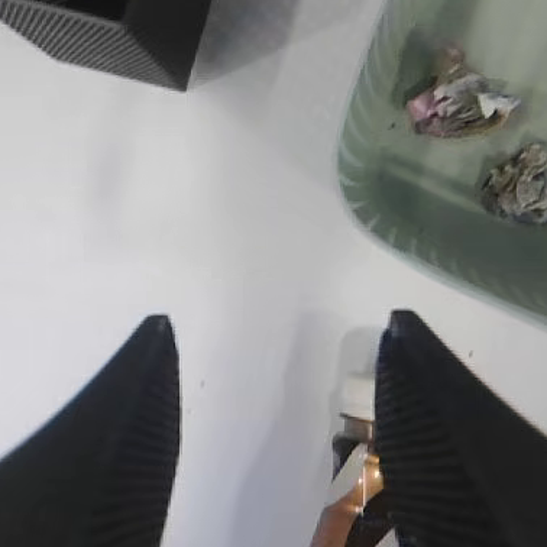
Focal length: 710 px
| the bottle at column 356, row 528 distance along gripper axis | 10.6 centimetres |
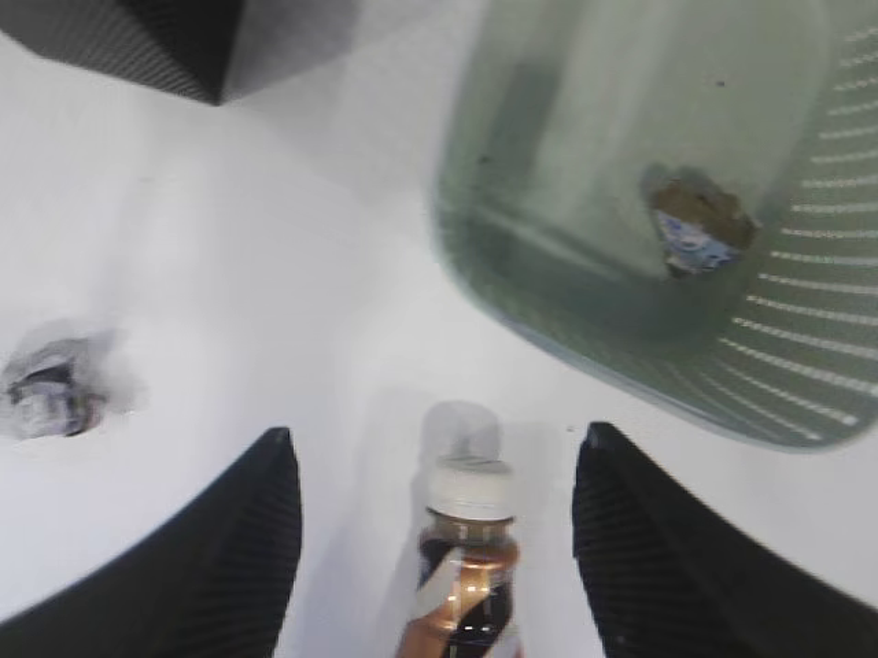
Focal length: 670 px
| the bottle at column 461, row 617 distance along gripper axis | 6.7 centimetres |
